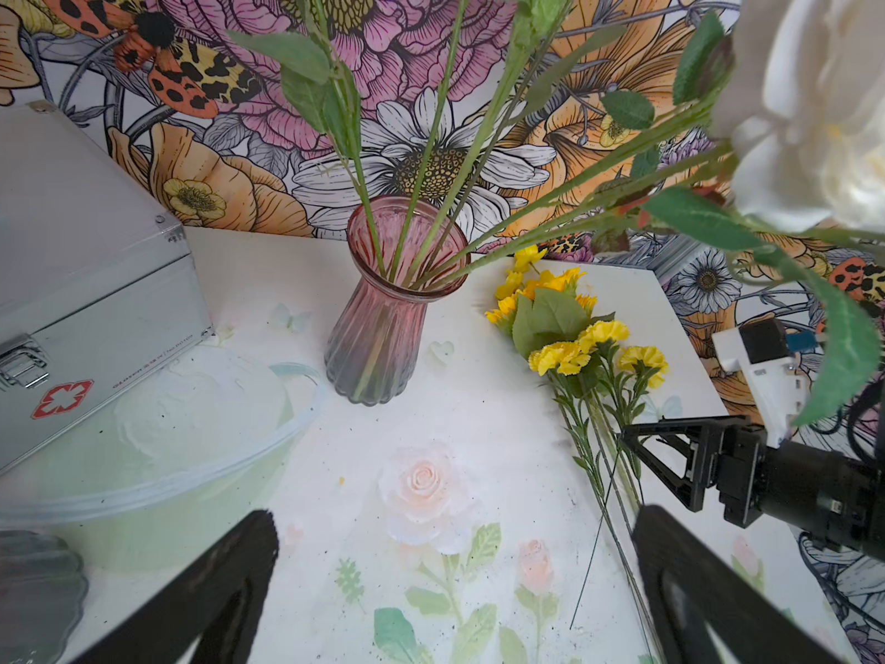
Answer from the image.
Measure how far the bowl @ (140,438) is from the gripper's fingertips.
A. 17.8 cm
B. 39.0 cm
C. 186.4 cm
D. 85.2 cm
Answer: B
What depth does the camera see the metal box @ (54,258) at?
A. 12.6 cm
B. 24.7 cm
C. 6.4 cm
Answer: B
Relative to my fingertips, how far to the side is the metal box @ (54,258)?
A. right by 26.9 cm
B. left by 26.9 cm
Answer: B
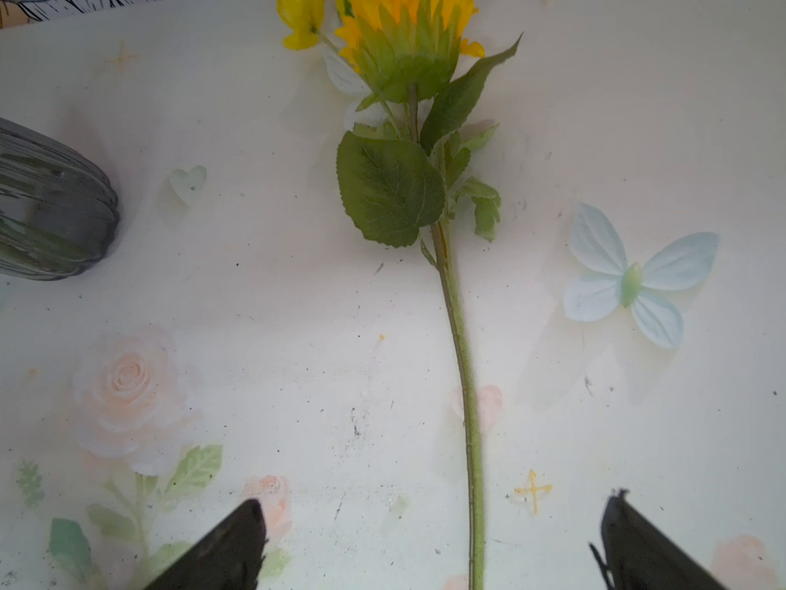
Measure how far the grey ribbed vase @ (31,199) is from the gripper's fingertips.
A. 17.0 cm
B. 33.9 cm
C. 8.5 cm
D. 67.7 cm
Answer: B
